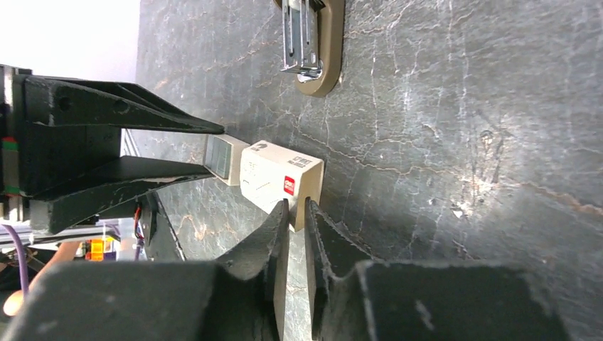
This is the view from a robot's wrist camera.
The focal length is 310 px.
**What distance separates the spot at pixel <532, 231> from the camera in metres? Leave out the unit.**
0.083

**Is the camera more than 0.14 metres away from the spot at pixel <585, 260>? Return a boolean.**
False

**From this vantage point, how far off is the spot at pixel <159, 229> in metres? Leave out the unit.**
0.436

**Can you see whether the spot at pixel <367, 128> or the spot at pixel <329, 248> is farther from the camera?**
spot at pixel <367, 128>

